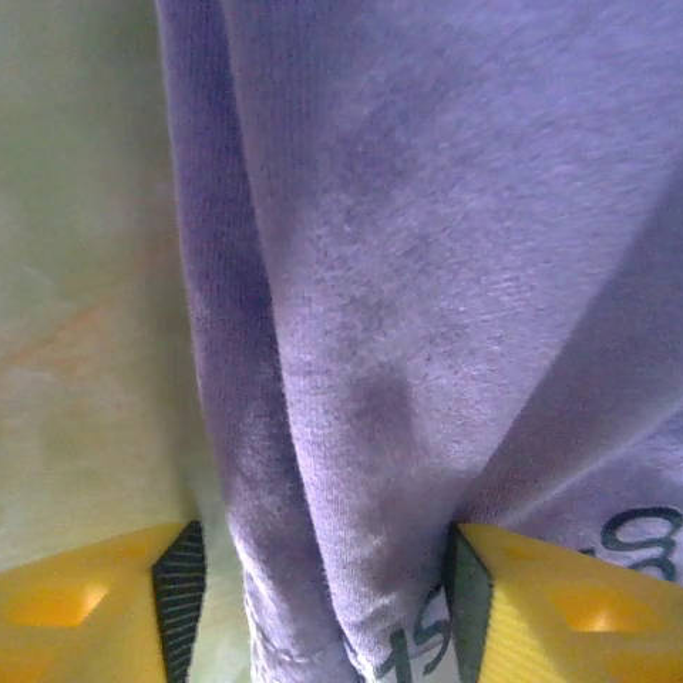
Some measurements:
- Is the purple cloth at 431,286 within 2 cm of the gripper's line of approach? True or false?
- false
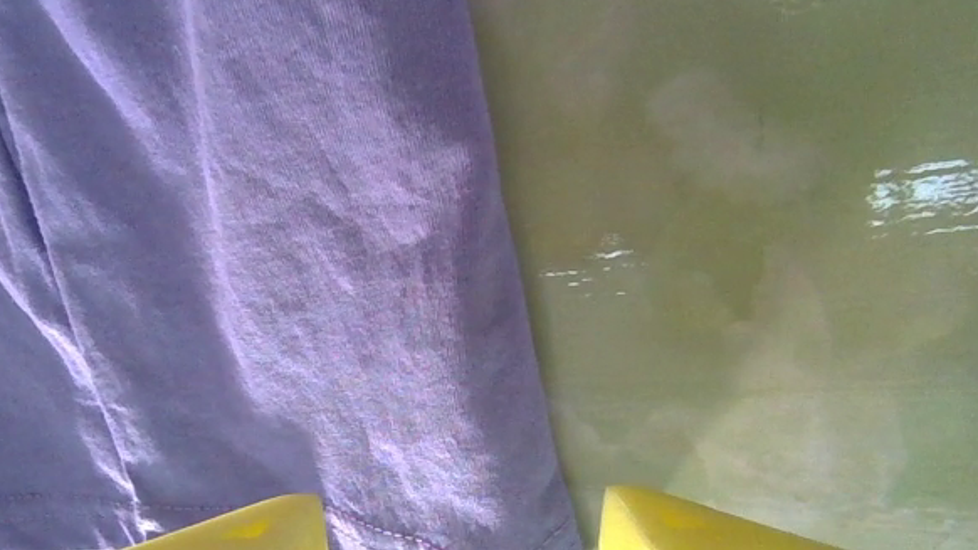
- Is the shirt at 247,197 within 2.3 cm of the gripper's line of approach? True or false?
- false
